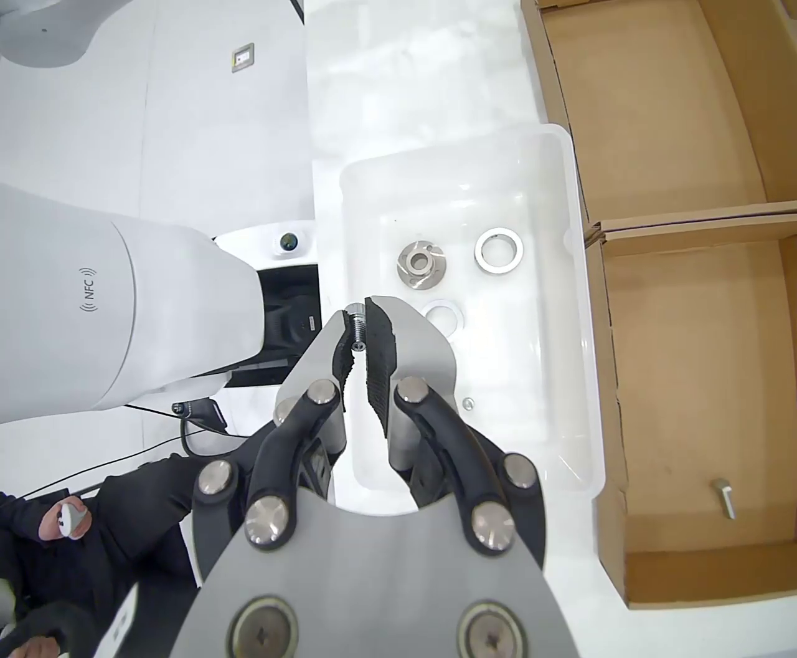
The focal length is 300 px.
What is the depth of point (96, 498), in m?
0.741
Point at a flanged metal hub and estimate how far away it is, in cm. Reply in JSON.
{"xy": [423, 265], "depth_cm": 33.8}
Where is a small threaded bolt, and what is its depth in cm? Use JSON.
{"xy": [357, 326], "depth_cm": 12.6}
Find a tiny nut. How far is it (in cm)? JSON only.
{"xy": [468, 402], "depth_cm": 32.7}
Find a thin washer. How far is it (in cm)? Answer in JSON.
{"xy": [444, 314], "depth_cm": 33.7}
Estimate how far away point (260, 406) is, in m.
0.807
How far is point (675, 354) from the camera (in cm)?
27.4
